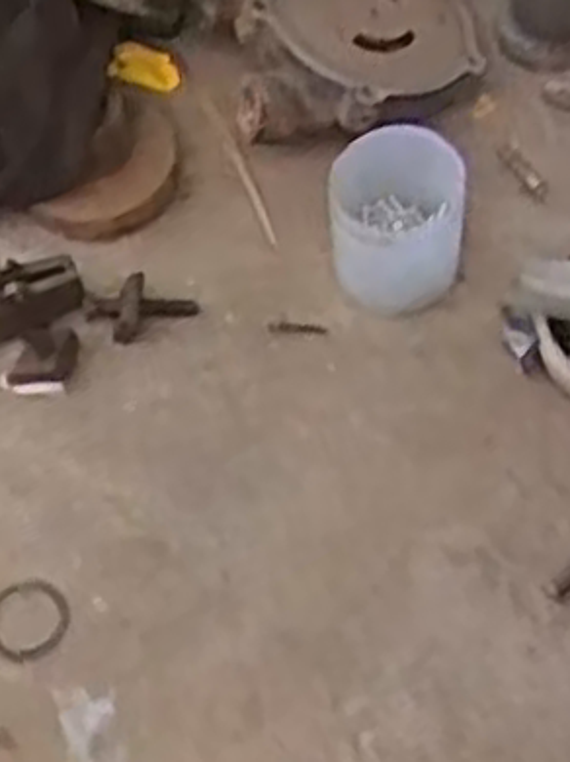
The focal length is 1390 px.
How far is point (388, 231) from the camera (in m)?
0.942
